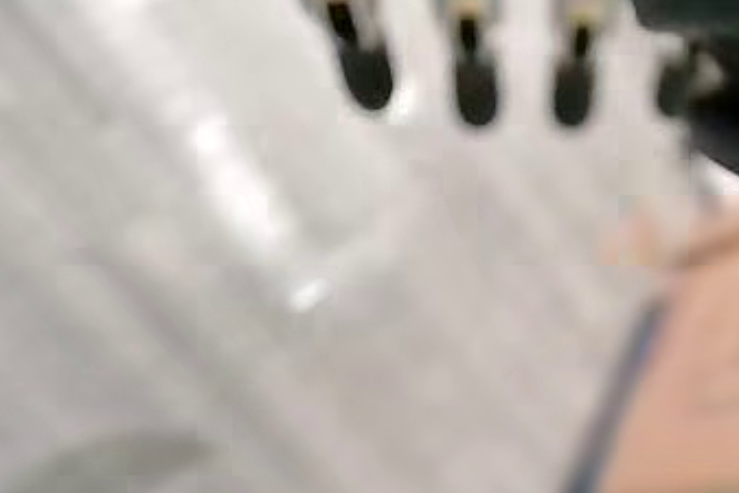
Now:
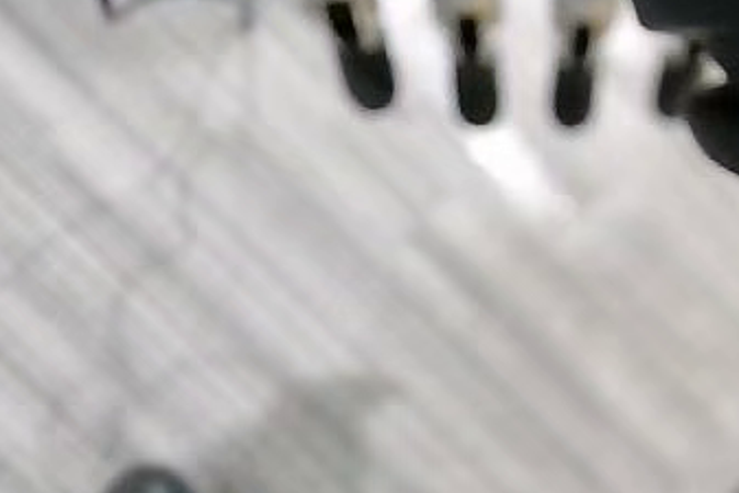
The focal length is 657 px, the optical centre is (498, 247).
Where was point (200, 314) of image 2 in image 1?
out of view
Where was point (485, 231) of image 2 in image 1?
[196, 259]
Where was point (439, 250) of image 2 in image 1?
[130, 274]
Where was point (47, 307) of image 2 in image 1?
out of view
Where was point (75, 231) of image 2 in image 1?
out of view
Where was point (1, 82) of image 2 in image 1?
out of view
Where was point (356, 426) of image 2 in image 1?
out of view
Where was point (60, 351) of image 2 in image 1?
out of view
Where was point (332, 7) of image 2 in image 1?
on the gripper
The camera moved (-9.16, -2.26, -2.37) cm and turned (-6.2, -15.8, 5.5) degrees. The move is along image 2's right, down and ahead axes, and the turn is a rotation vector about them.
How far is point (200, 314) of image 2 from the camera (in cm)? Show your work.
In image 1: out of view, so can't triangulate
Depth ≈ 55.0 cm
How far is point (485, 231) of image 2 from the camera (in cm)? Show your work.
In image 1: (196, 259)
Lens distortion: small
Corrected for the turn = (196, 259) rotated by (6.2, 15.8, -5.5) degrees = (394, 208)
Disparity in x = 394 - 485 = -91 px
Pixels from centre = 394 - 498 = -104 px
Depth = (focal length * move right - pixels from centre * move ahead) / disparity = (657 * (-9.16) - (-104) * (-2.37)) / (-91) = (-6018.12 - 246.48) / (-91) = -6264.6 / (-91) = 68.8 cm
